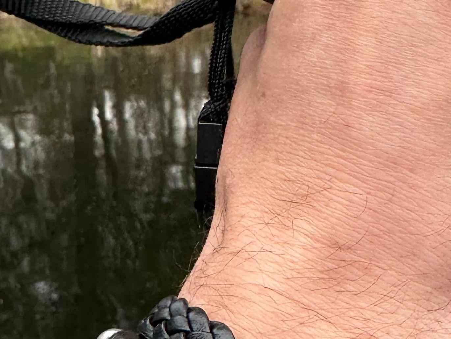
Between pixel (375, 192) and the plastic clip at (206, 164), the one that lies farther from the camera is the plastic clip at (206, 164).
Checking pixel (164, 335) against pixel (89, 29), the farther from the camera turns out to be pixel (89, 29).
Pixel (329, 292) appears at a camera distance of 0.25 m.
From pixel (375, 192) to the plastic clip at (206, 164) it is 0.07 m.
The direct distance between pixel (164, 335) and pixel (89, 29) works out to 0.12 m.
